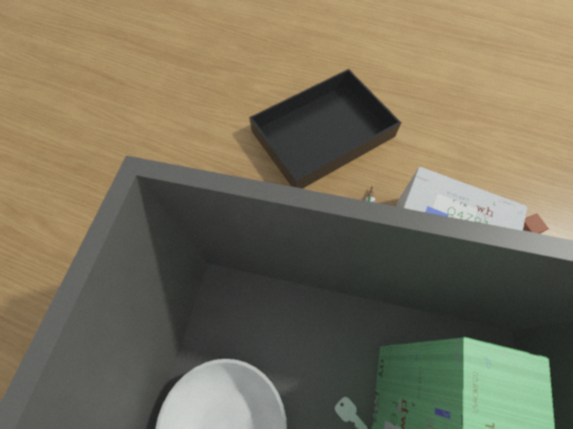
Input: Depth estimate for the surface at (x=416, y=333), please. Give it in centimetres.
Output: 39.0
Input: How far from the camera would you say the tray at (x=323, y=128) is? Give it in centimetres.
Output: 51.6
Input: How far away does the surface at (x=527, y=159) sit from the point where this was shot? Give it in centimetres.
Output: 49.0
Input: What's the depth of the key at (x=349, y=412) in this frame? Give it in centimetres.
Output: 35.5
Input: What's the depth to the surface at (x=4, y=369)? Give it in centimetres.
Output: 38.4
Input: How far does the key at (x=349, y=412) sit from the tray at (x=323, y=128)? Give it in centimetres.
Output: 37.9
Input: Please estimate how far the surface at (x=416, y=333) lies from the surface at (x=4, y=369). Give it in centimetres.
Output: 47.7
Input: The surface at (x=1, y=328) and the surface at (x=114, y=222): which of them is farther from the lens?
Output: surface at (x=1, y=328)
